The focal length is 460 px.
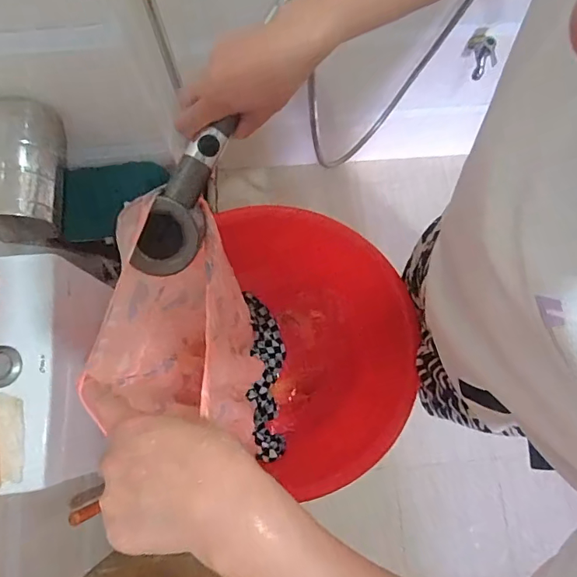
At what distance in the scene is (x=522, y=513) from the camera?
1438 millimetres

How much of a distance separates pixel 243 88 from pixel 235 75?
0.039 feet

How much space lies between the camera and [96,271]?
1.218 metres

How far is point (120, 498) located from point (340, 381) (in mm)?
757

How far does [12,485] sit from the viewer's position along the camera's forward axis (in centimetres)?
61.7

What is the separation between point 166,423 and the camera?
0.270m

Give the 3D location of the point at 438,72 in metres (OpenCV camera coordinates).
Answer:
(0.399, -0.572, 1.211)

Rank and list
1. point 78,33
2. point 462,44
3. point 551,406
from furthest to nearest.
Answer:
point 462,44
point 78,33
point 551,406

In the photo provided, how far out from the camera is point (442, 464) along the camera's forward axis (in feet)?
5.181

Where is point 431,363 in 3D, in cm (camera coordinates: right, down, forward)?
(22.5, 11.8, 72.2)

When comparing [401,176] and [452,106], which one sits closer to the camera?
[452,106]

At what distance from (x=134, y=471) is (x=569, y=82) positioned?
1.086 ft

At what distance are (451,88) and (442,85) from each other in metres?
0.034

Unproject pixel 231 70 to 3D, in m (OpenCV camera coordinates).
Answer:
(-0.048, -0.185, 0.387)

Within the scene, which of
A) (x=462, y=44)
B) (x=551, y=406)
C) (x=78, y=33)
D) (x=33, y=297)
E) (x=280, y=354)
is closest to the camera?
(x=551, y=406)

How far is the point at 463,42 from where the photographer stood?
1.132 m

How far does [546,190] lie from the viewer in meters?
0.263

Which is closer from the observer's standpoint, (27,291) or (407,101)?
(27,291)

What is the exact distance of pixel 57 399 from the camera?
2.257 ft

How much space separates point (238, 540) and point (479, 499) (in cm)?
151.7

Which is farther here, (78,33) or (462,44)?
(462,44)

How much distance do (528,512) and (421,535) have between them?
1.124 ft

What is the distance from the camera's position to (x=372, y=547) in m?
1.408
